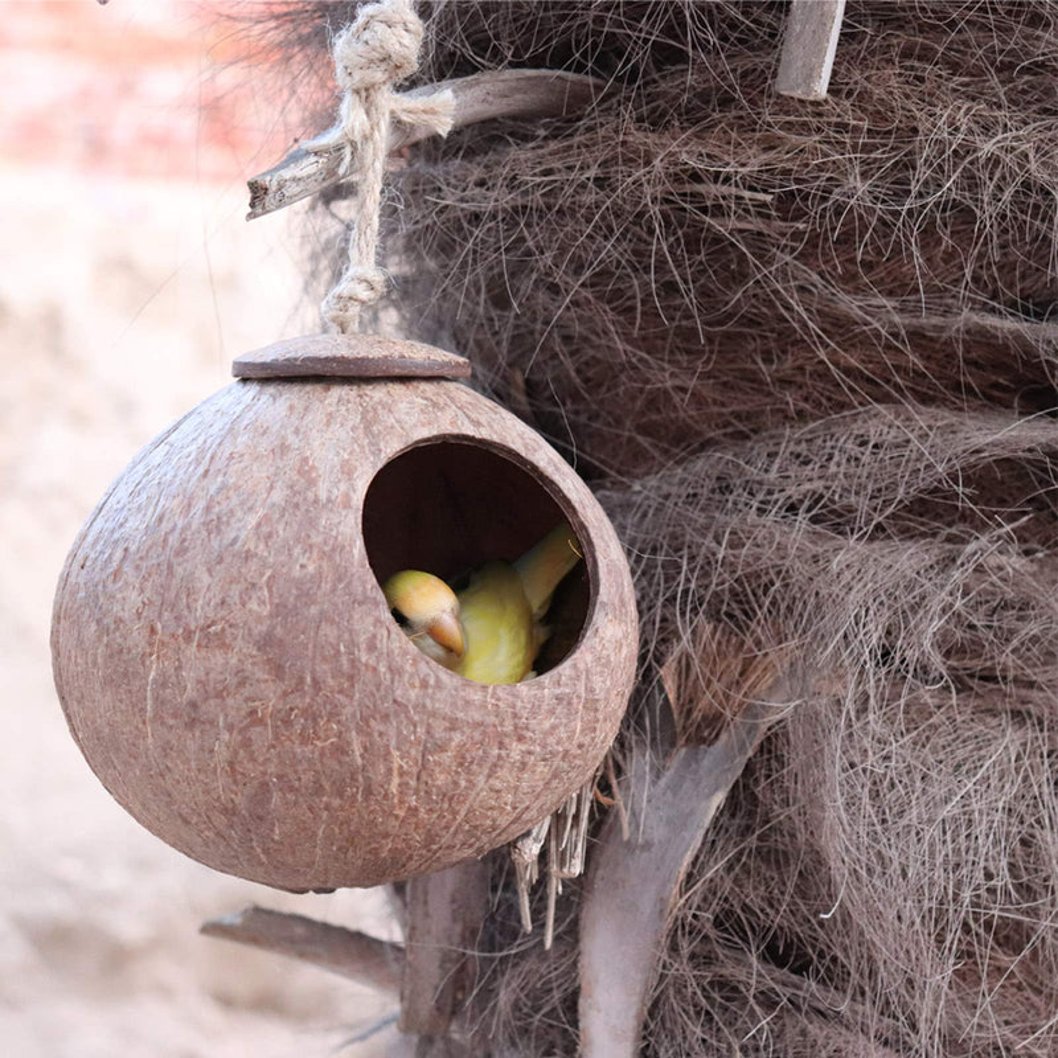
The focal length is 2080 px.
the wooden lid on top located at [348, 359] max extent (centimetres): 4.9
the circular entrance hole located at [472, 525] - width (centimetres): 5.0
the brown wooden stick located at [466, 113] measured width (centimetres): 1.1
the wooden lid on top located at [348, 359] depth (from camera) (centimetres): 42.8
d(the wooden lid on top located at [348, 359], the circular entrance hole located at [472, 525]) (centimetres): 12.5
less depth (the circular entrance hole located at [472, 525] vs the round coconut shell located at [311, 640]): round coconut shell
the round coconut shell located at [311, 640] grip opening (centimetres): 11.6
the brown wooden stick located at [466, 113] distance from viewpoint (centimetres): 49.4
